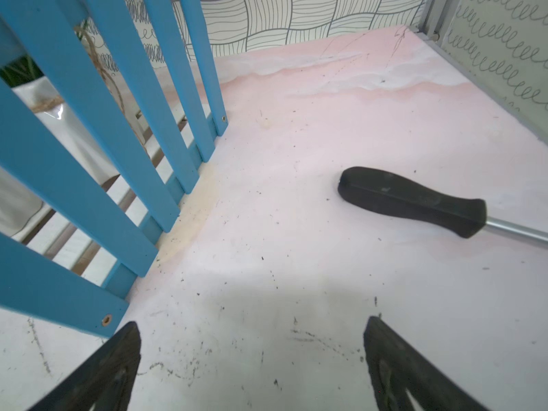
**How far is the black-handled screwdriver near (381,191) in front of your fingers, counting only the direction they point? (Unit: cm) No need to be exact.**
About 8 cm along the axis.

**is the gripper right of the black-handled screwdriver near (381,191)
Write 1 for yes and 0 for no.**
0

